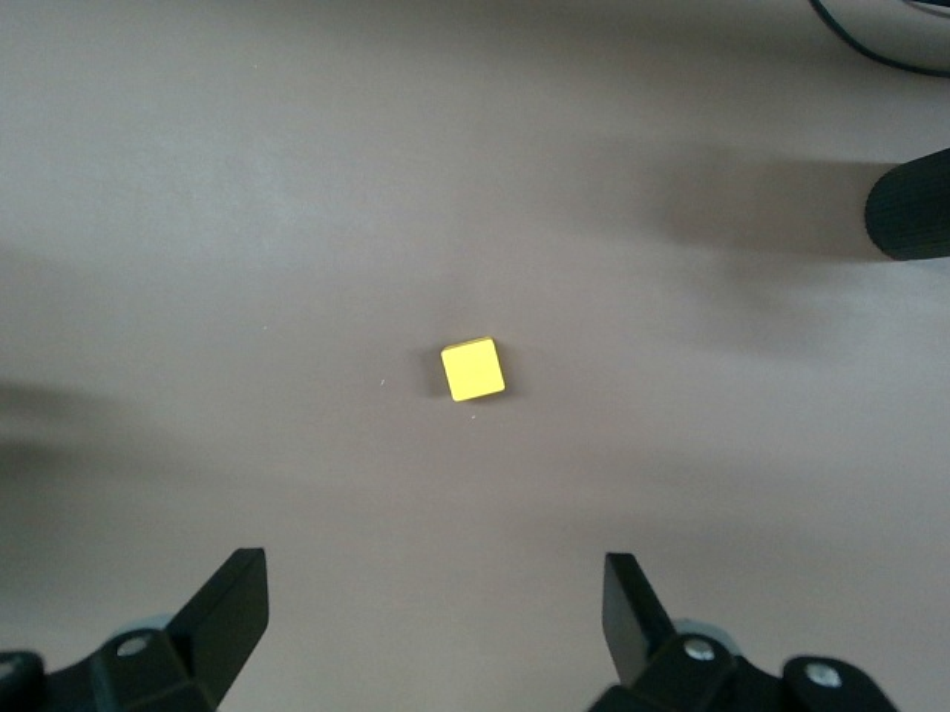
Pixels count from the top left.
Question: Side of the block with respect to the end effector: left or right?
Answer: right

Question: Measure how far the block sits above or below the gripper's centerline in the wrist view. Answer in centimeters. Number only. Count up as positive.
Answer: 0.4

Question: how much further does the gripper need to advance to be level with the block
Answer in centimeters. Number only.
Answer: 37.4

